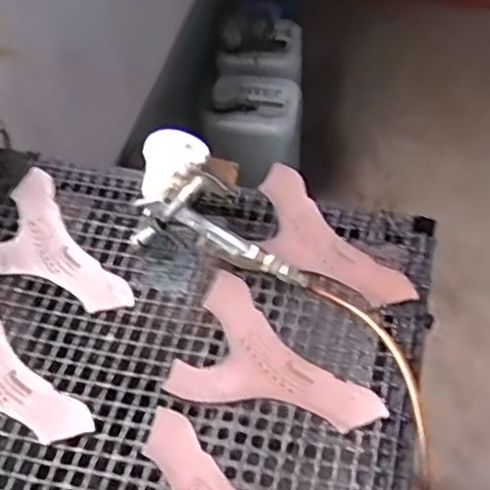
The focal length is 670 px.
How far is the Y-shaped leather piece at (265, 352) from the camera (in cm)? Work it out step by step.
Endpoints: (163, 385), (387, 416)
Physical span: about 23.4 cm
Span in pixels = sqrt((387 - 163)^2 + (416 - 385)^2) = 226 px
Distance from the camera = focal length * physical span / span in pixels = 670 * 23.4 / 226 = 69.4 cm
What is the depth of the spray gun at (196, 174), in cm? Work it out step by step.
Endpoints: (129, 238), (309, 281)
Physical span: about 20.5 cm
Span in pixels = sqrt((309 - 129)^2 + (281 - 238)^2) = 185 px
Distance from the camera = focal length * physical span / span in pixels = 670 * 20.5 / 185 = 74.2 cm
